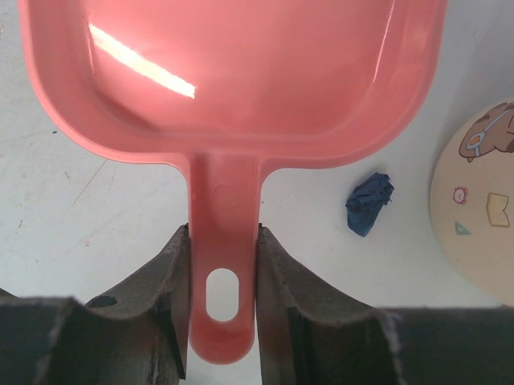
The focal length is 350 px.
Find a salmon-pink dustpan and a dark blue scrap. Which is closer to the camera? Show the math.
Salmon-pink dustpan: pixel (231, 90), depth ≈ 14.2 cm
Dark blue scrap: pixel (371, 196), depth ≈ 32.6 cm
Compare the depths: 14.2 < 32.6
Closer: salmon-pink dustpan
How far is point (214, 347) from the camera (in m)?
0.133
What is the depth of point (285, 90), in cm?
14.2
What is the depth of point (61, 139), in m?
0.301
